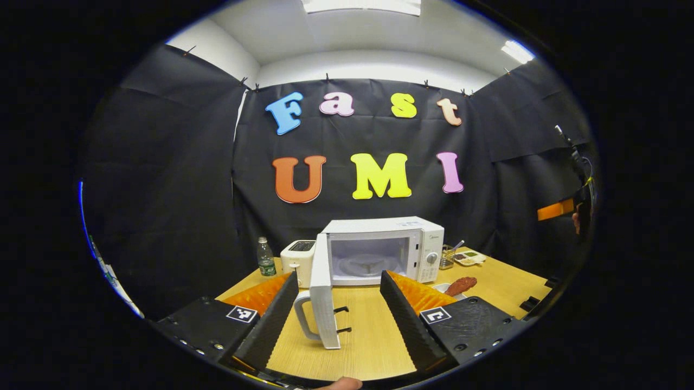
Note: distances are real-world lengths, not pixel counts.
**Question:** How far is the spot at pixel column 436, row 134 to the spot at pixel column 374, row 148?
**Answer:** Looks like 45.3 centimeters.

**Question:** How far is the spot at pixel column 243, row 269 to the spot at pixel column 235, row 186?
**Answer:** Looks like 62.4 centimeters.

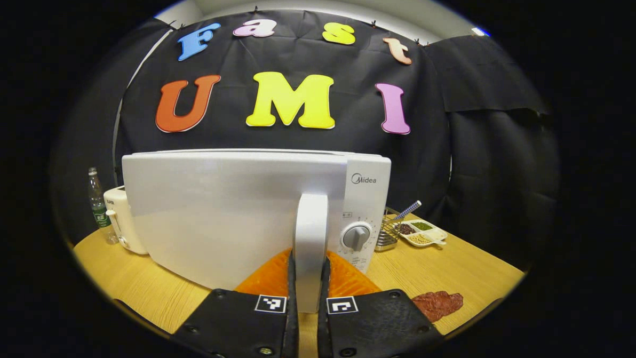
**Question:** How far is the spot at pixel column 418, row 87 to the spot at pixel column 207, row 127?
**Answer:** Looks like 107.6 centimeters.

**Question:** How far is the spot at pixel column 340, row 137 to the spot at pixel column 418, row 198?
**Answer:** Looks like 52.3 centimeters.

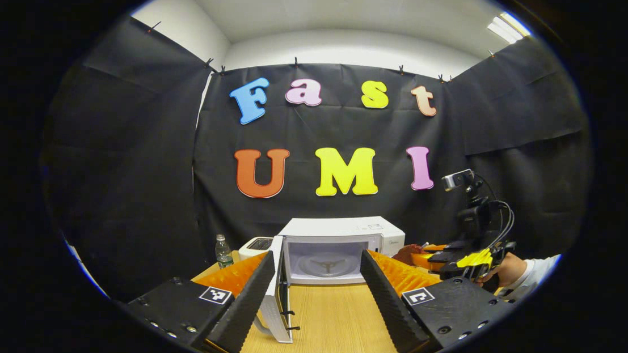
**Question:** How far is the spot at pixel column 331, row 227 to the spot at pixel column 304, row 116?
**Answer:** Looks like 74.1 centimeters.

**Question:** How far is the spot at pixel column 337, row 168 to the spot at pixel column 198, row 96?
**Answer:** Looks like 105.7 centimeters.

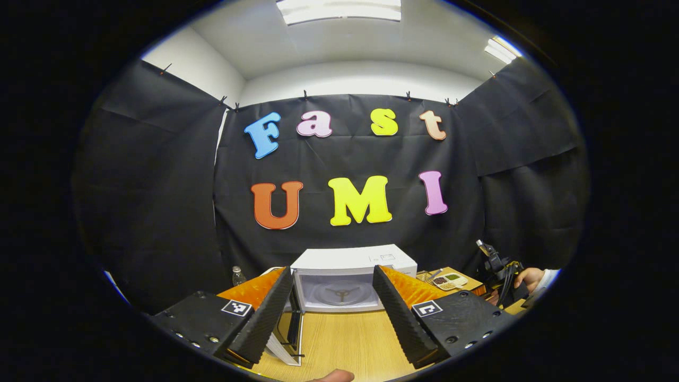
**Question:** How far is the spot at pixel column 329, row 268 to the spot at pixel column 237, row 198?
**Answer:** Looks like 79.6 centimeters.

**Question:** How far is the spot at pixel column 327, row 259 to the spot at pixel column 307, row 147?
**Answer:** Looks like 74.8 centimeters.

